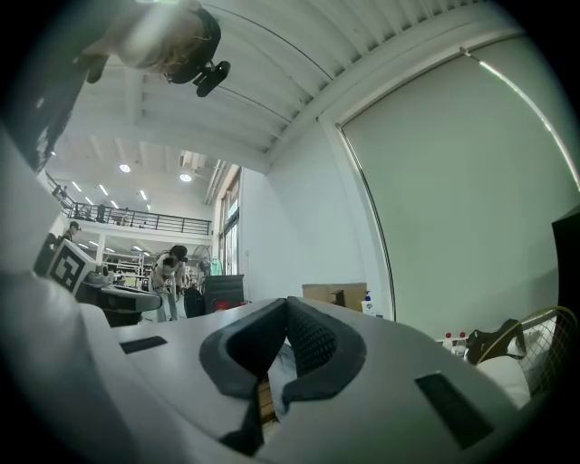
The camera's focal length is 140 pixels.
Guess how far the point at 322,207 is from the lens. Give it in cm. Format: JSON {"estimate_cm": 116.5}
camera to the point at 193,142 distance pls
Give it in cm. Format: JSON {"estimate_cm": 129.5}
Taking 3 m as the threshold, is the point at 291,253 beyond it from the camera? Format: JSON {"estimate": false}
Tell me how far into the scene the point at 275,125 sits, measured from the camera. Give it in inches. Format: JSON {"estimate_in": 58.8}
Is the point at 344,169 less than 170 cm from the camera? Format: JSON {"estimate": true}
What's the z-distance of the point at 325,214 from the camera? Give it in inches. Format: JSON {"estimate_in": 44.3}
